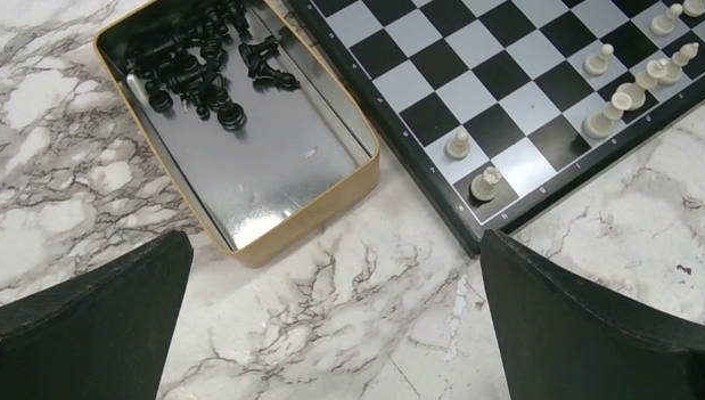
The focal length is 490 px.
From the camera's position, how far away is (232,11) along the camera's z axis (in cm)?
37.7

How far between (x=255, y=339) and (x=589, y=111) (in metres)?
0.272

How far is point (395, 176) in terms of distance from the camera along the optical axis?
1.137 ft

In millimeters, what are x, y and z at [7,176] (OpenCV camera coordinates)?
(-251, -18, 357)

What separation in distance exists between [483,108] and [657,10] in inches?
6.36

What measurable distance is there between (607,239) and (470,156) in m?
0.107

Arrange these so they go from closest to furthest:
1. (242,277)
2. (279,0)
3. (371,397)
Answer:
(371,397), (242,277), (279,0)

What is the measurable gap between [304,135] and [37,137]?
0.660 feet

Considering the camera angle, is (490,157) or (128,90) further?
(128,90)

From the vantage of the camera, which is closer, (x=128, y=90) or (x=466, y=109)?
(x=466, y=109)

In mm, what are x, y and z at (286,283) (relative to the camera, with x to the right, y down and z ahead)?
(-43, 54, 327)

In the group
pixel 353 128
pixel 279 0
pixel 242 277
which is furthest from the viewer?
pixel 279 0

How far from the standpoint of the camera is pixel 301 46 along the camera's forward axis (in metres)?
0.331

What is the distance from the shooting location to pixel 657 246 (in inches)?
12.82

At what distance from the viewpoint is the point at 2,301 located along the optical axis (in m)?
0.330

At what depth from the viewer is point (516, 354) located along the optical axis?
0.390 ft

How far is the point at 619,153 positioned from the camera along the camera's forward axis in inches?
12.97

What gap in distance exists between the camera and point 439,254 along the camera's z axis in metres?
0.329

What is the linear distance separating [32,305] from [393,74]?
0.975 feet

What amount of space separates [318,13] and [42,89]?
8.73 inches

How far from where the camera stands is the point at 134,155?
358 millimetres

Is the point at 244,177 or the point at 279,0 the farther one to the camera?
the point at 279,0

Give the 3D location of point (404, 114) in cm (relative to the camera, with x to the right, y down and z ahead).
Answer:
(3.7, -6.0, 34.3)
